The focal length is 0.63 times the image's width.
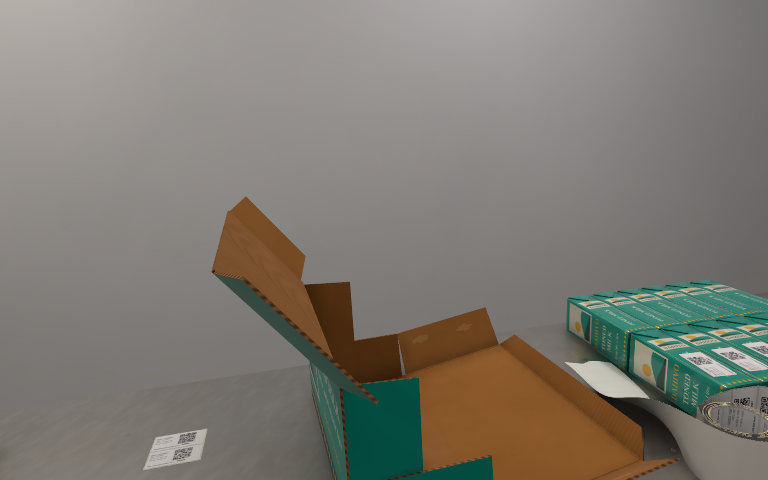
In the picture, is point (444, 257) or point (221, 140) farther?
point (444, 257)

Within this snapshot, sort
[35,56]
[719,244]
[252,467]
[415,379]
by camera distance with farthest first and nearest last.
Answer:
[719,244] → [35,56] → [252,467] → [415,379]

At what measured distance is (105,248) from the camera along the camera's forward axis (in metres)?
2.064

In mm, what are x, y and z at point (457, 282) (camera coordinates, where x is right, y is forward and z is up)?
(368, 2451, -213)

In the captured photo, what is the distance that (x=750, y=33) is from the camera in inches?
99.64

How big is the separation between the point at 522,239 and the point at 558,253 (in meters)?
0.225

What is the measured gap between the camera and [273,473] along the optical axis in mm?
688

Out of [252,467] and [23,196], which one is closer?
[252,467]

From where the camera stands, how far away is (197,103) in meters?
2.030

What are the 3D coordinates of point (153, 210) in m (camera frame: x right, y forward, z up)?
(-0.976, 2.075, 0.125)

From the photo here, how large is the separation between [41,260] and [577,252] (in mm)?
2487

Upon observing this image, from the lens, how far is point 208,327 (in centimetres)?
222.5

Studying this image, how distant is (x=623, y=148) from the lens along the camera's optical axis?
250.4 centimetres

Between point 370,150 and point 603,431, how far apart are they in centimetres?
171.8

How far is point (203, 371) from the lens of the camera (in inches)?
89.00

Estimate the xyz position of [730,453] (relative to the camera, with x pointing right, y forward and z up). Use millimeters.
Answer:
(419, 593, -258)

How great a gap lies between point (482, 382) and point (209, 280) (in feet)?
5.349

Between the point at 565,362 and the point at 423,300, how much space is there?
1.485m

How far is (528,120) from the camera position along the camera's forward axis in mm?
2361

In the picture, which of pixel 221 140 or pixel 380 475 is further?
pixel 221 140

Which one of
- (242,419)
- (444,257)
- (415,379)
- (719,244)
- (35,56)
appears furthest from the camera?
(719,244)

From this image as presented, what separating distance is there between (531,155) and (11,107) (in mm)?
2222

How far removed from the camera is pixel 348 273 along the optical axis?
2318 mm
